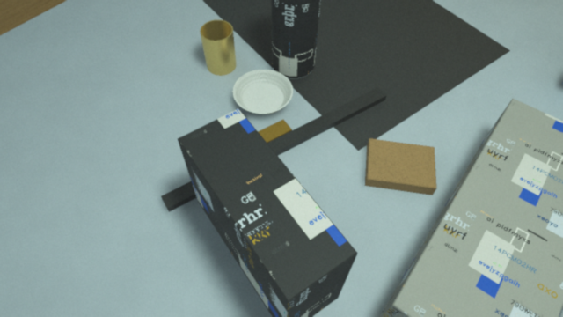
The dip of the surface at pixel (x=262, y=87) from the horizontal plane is 1°.
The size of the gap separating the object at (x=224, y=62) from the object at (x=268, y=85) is 2.5 centimetres.
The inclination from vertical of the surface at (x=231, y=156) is 90°.
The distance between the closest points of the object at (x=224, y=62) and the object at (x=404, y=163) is 19.1 centimetres.
